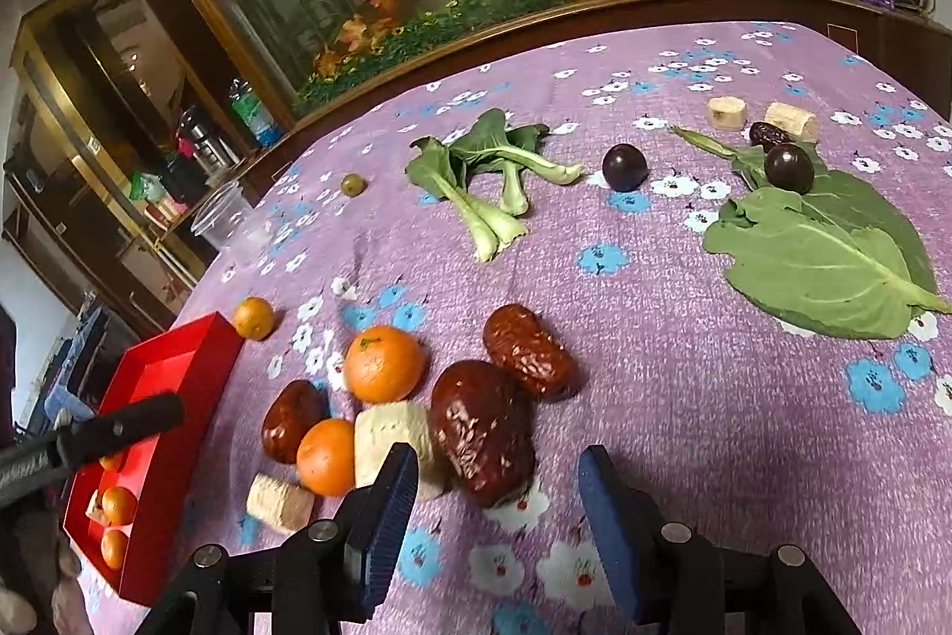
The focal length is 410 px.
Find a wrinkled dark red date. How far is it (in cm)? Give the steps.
Location: (518, 342)
Endpoints: (491, 314), (570, 394)
Span in the image = √((570 - 491)² + (394 - 314)²) = 112 px
True span ≈ 4.5 cm
Distance = focal length · true span / span in the image = 410 · 4.5 / 112 = 16.5 cm
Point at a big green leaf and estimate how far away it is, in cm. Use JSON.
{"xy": [826, 280], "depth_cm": 12.5}
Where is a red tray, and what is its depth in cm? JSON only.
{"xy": [195, 360], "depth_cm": 24.4}
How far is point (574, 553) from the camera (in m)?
0.12
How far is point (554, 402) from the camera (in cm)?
15.3
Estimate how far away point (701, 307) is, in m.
0.15
